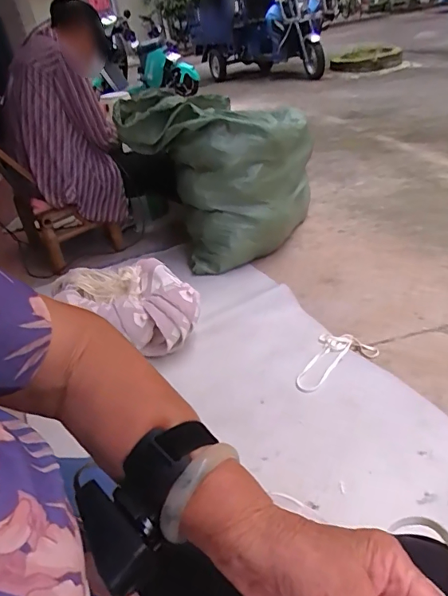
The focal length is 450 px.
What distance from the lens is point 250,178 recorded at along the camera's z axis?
1.343 m

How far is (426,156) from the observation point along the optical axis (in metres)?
2.409

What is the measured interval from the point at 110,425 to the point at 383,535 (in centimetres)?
17.7

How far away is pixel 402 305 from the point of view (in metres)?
1.288

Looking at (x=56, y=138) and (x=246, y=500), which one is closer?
(x=246, y=500)

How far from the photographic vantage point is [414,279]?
1397 millimetres

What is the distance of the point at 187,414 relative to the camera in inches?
12.03

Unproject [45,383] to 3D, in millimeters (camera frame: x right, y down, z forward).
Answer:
(-122, 59, 312)

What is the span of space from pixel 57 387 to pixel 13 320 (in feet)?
0.222

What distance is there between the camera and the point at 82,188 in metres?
1.561

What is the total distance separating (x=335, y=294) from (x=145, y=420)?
119.8cm

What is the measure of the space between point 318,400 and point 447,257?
0.751 meters

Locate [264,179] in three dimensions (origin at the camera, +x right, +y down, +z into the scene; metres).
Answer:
(0.135, -0.398, 1.524)

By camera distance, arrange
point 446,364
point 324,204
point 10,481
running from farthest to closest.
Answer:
point 324,204 → point 446,364 → point 10,481

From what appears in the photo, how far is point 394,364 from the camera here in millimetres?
1107

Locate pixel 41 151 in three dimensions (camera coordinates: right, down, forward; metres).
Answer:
(-0.582, -0.469, 1.455)

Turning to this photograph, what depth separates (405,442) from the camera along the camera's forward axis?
2.962 feet

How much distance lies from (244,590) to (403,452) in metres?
0.738

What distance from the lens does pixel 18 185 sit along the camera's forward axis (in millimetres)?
1513

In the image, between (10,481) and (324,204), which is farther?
(324,204)

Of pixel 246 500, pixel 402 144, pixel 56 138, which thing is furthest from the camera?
pixel 402 144

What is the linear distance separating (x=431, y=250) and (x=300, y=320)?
0.591m
